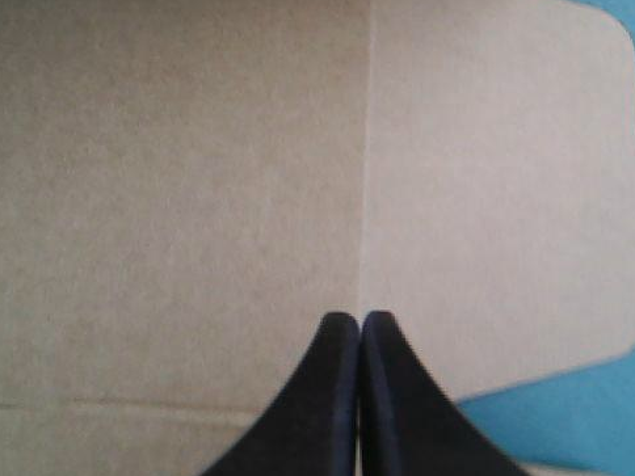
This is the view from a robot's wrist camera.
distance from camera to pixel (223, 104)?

24.7 cm.

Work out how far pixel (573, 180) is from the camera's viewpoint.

22.8 cm.

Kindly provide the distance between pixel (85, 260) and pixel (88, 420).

5.4 cm.

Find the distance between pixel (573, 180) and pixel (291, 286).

10.8 cm.

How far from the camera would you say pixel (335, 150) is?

23.9 cm.

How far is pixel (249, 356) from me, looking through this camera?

22.6 cm.

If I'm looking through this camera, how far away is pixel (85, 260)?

23.9 cm.

